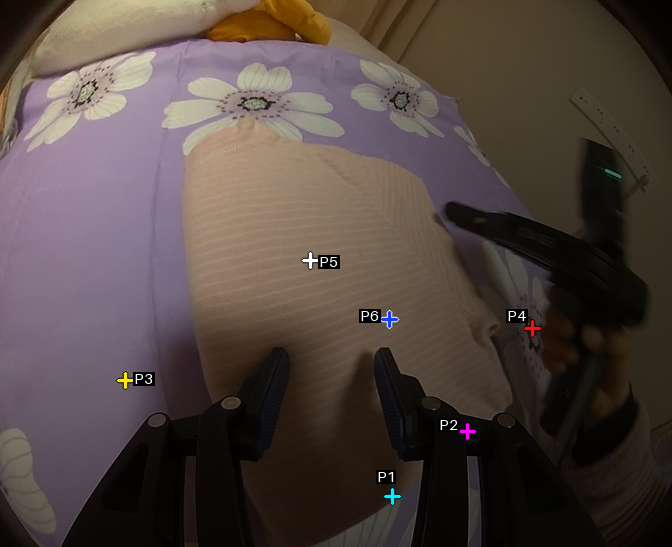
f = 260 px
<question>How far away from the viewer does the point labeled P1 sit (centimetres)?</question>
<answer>10.3cm</answer>
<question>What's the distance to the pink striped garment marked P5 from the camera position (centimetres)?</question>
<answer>13.5cm</answer>
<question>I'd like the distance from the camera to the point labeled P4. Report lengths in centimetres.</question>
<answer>25.1cm</answer>
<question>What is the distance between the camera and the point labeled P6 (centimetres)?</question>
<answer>14.3cm</answer>
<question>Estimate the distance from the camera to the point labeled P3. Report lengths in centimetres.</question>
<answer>9.7cm</answer>
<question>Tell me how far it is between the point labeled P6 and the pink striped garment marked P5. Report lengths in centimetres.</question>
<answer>5.4cm</answer>
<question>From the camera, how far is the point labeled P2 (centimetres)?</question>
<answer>6.6cm</answer>
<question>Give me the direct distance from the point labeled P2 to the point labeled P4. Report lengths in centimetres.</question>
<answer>27.5cm</answer>
